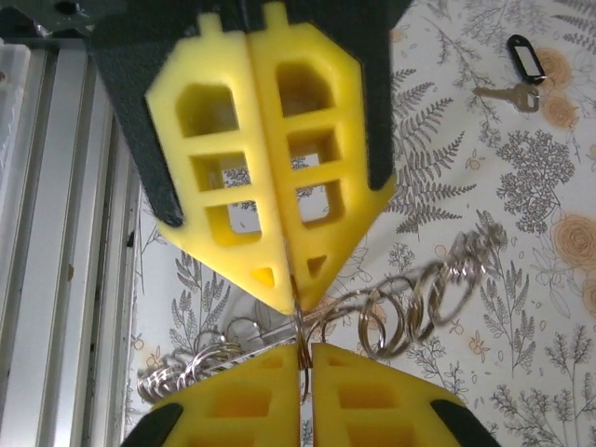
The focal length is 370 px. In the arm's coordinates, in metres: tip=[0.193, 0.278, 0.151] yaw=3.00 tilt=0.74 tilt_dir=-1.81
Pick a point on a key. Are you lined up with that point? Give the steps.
Key: pixel (524, 97)
Going straight down, the gripper lands at: (284, 345)
Error right in the picture ≈ 0.193 m
Error up in the picture ≈ 0.183 m
Picture right, in the arm's axes = (cos(yaw), sin(yaw)) = (cos(3.00), sin(3.00)) = (-0.990, 0.141)
Picture up, in the arm's axes = (-sin(yaw), cos(yaw)) = (-0.141, -0.990)
Move = error right · picture right + error up · picture up = 0.193 · (-0.990, 0.141) + 0.183 · (-0.141, -0.990) = (-0.217, -0.154) m
New position = tip + move = (0.193, 0.278) + (-0.217, -0.154) = (-0.024, 0.124) m
Length of the move = √((-0.217)² + (-0.154)²) = 0.266 m
Lined up (within 0.02 m)? 0.266 ≥ 0.02, so no
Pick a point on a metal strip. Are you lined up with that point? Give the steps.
Metal strip: pixel (42, 307)
Going straight down, the gripper lands at: (284, 345)
Error right in the picture ≈ -0.150 m
Error up in the picture ≈ 0.025 m
Picture right, in the arm's axes = (cos(yaw), sin(yaw)) = (cos(3.00), sin(3.00)) = (-0.990, 0.141)
Picture up, in the arm's axes = (-sin(yaw), cos(yaw)) = (-0.141, -0.990)
Move = error right · picture right + error up · picture up = -0.150 · (-0.990, 0.141) + 0.025 · (-0.141, -0.990) = (0.145, -0.046) m
New position = tip + move = (0.193, 0.278) + (0.145, -0.046) = (0.338, 0.232) m
Length of the move = √(0.145² + (-0.046)²) = 0.152 m
Lined up (within 0.02 m)? 0.152 ≥ 0.02, so no
